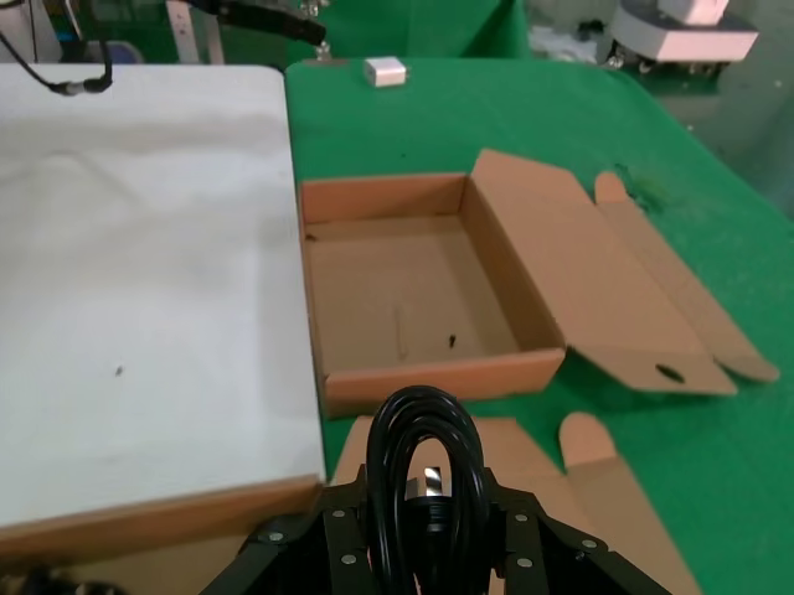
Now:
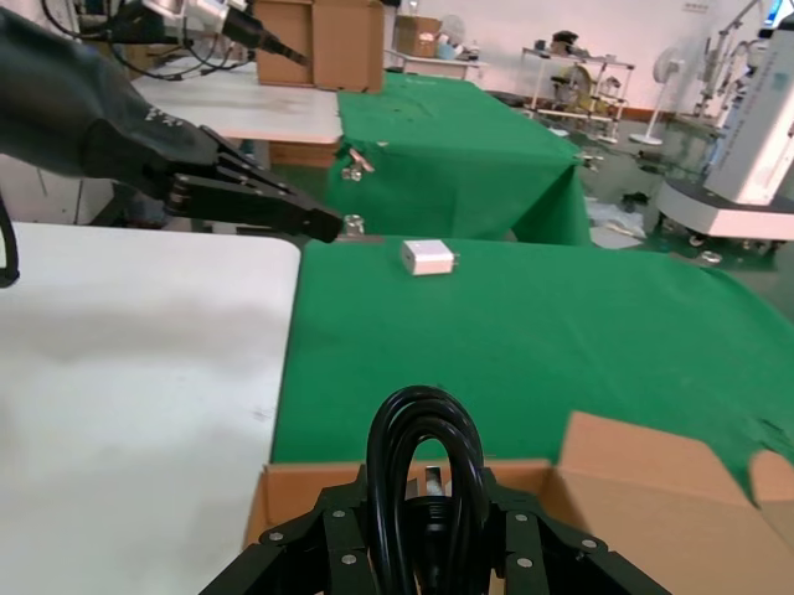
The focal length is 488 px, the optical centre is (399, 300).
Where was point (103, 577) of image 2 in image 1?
[220, 247]
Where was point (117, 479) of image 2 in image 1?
[207, 209]
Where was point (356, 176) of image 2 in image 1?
[314, 11]
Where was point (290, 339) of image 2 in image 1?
[292, 133]
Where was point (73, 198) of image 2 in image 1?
[28, 55]
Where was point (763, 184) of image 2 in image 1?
[712, 1]
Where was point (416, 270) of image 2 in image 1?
[377, 83]
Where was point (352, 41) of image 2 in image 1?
out of view
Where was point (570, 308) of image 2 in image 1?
[496, 103]
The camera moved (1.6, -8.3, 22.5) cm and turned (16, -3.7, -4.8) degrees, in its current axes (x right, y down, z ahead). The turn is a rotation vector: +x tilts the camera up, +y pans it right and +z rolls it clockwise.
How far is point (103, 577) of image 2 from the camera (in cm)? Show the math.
In image 1: (220, 247)
Lens distortion: small
Corrected for the turn = (220, 247) rotated by (-16, 3.7, 4.8) degrees = (254, 370)
Parallax in y = 370 - 577 = -207 px
Pixels from centre = 370 - 300 = 70 px
Depth = (focal length · move down - pixels from centre · move ahead) / parallax = (488 · (-8.3) - 70 · 22.5) / (-207) = (-4050.4 - 1575) / (-207) = -5625.4 / (-207) = 27.2 cm
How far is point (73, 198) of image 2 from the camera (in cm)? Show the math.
In image 1: (28, 55)
Lens distortion: small
Corrected for the turn = (28, 55) rotated by (-16, 3.7, 4.8) degrees = (121, 190)
Parallax in x = 121 - 73 = 48 px
Pixels from centre = 121 - 399 = -278 px
Depth = (focal length · move right - pixels from centre · move ahead) / parallax = (488 · 1.6 - (-278) · 22.5) / 48 = (780.8 - (-6255)) / 48 = 7035.8 / 48 = 146.6 cm
